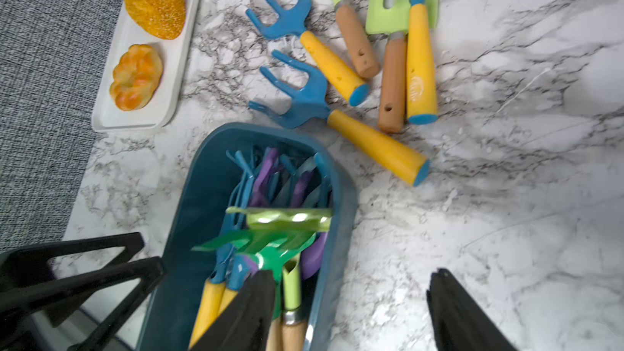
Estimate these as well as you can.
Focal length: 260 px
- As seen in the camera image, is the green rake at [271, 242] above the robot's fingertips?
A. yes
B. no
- A
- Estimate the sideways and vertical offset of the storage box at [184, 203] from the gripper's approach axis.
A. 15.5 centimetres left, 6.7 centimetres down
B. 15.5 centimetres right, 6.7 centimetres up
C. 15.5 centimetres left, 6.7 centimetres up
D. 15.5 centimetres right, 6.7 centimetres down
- A
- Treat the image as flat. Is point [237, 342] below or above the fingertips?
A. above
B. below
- B
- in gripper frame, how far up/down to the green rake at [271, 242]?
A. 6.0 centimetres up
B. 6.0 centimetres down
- B
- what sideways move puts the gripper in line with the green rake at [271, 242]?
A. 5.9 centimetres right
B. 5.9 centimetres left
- B
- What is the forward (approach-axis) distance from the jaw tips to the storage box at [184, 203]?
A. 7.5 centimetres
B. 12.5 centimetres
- B
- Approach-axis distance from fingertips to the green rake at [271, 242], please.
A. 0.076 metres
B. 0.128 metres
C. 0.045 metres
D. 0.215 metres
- A
